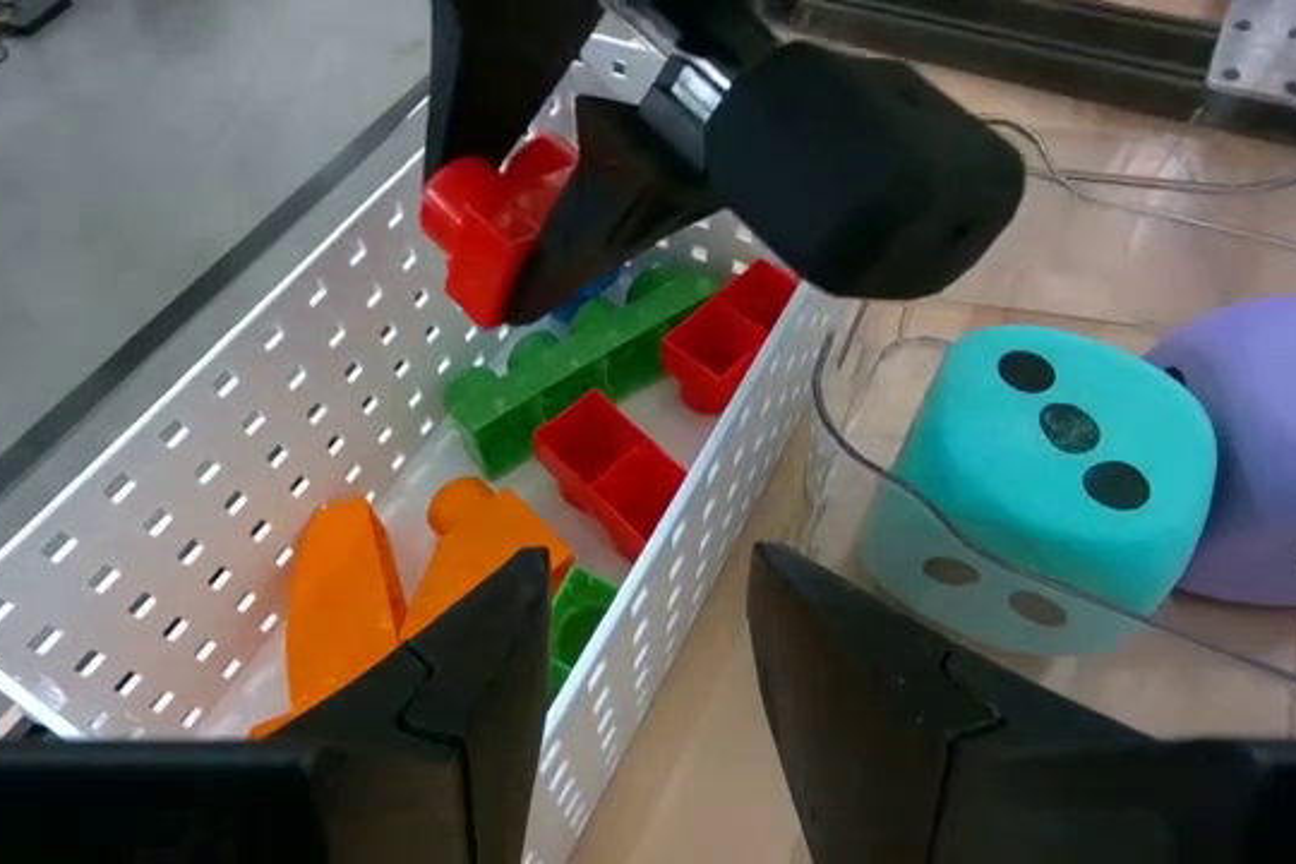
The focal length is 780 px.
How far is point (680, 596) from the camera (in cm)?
23.6
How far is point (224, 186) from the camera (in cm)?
181.5
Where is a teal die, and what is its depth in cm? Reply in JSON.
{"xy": [1062, 452], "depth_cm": 22.6}
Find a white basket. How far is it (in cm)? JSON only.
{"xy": [116, 620], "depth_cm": 22.4}
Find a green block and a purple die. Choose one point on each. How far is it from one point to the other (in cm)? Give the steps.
Green block: at (608, 356), depth ~ 32.5 cm
Purple die: at (1258, 356), depth ~ 24.2 cm
Gap in the image plane ~ 20.2 cm
Depth gap = 32.5 - 24.2 = 8.3 cm
Total distance = sqrt(gap in the image plane**2 + depth gap**2) = sqrt(20.2**2 + 8.3**2) = 21.8 cm
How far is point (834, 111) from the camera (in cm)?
12.7
